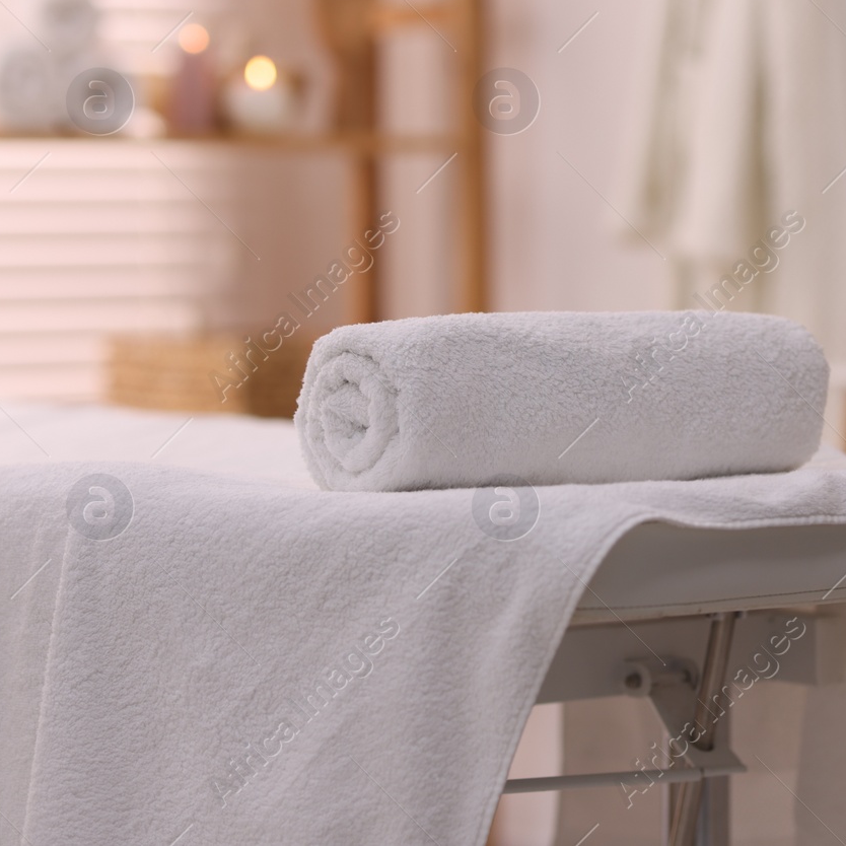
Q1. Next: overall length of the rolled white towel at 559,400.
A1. Maybe 0.39 meters.

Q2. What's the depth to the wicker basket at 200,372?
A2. Somewhere near 3.67 meters.

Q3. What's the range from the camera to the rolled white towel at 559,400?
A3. It's roughly 1.90 meters from the lens.

